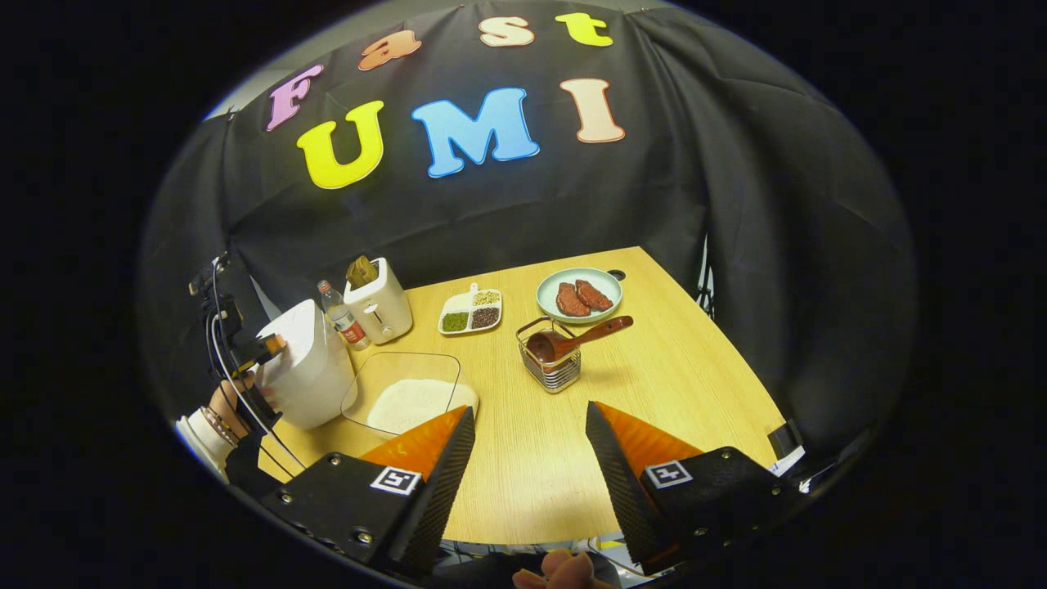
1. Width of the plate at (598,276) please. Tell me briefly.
The width across the plate at (598,276) works out to 8 inches.
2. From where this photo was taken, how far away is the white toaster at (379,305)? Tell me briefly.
The distance from the camera to the white toaster at (379,305) is 21 inches.
